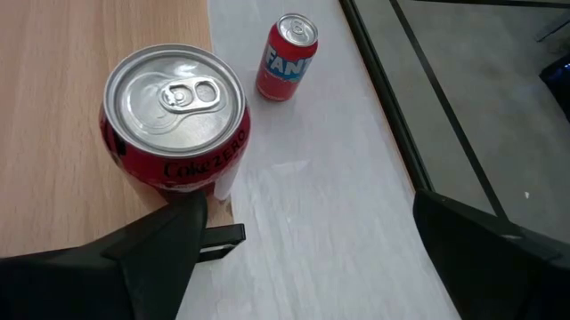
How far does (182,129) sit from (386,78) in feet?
1.642

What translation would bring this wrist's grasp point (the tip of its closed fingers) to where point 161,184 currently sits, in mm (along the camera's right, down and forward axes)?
(-62, -9, 13)

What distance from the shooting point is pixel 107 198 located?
0.211m

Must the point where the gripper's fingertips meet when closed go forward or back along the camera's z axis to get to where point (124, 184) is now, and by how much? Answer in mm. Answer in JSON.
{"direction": "forward", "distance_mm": 109}

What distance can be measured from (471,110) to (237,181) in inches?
77.69

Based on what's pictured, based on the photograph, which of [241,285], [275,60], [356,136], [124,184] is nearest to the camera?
[124,184]

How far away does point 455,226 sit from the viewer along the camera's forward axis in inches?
3.31

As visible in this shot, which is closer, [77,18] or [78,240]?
[78,240]

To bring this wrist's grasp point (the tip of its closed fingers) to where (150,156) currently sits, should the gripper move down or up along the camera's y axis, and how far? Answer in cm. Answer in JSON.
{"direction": "up", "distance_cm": 2.0}

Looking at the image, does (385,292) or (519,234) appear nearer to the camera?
(519,234)

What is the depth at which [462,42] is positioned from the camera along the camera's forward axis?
2156 mm

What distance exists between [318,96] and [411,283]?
0.315m

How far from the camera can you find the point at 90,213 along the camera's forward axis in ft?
0.671

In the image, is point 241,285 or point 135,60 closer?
point 135,60

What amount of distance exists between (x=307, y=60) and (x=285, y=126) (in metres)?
0.107

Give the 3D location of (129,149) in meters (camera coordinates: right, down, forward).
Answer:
(-0.059, -0.004, 0.111)

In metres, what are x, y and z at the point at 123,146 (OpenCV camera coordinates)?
(-0.062, -0.006, 0.111)

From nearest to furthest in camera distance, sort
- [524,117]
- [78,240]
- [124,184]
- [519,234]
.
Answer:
[519,234] < [78,240] < [124,184] < [524,117]

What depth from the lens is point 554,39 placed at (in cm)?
248.6

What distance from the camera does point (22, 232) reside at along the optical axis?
192mm

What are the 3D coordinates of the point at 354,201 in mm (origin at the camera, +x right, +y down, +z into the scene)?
(102, 59, 432)

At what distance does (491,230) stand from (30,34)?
348 mm

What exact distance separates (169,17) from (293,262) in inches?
12.32

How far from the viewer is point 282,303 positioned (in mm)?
351

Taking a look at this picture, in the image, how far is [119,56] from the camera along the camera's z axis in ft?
0.863

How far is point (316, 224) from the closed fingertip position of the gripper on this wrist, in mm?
302

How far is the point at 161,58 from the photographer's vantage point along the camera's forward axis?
12.3cm
